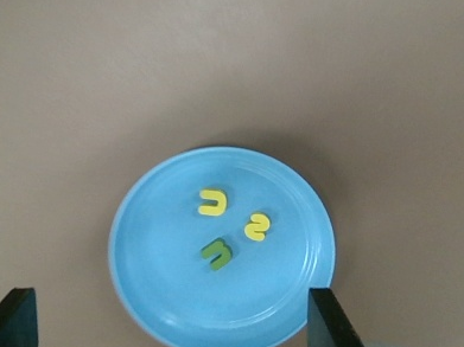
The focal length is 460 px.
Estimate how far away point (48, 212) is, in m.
0.431
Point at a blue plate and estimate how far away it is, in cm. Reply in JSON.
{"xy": [214, 277], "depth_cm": 42.5}
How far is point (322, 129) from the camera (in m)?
0.413
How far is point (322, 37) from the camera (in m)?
0.401
